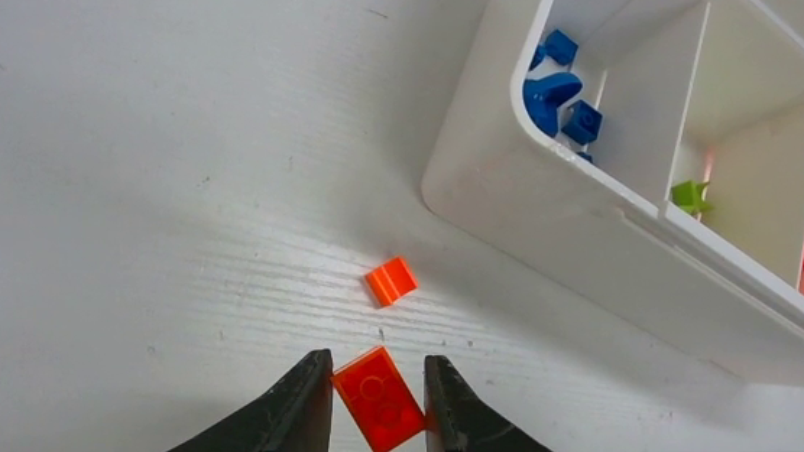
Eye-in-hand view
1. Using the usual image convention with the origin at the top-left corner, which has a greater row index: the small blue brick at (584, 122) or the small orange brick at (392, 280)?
the small orange brick
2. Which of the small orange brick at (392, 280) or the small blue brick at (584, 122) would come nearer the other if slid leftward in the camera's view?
the small blue brick
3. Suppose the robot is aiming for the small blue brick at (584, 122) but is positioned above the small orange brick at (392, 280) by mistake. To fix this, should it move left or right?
right
